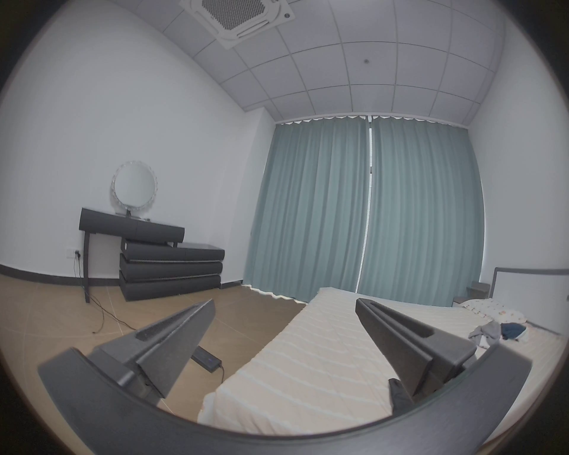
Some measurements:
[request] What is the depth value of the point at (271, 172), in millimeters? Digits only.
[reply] 2480
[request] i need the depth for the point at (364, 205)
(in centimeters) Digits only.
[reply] 178.0
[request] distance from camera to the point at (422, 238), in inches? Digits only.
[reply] 56.0
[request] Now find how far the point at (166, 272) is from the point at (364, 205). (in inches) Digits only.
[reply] 93.6
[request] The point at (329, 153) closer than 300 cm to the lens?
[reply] yes
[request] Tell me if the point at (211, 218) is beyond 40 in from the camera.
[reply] yes
